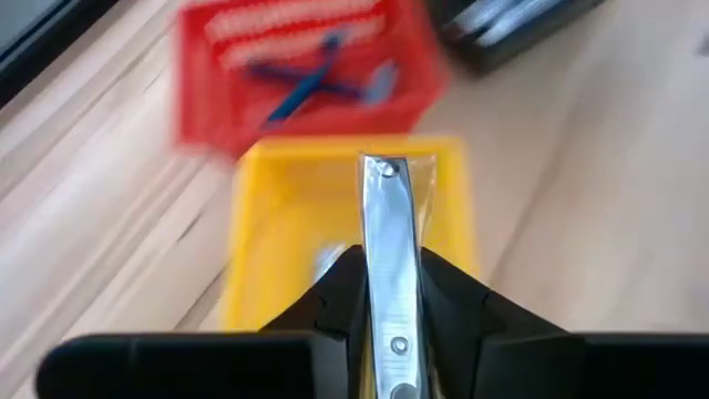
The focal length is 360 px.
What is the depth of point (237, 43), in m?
0.262
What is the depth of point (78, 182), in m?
0.254
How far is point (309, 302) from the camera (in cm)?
7.1
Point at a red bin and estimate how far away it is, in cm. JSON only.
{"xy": [235, 32], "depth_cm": 25.4}
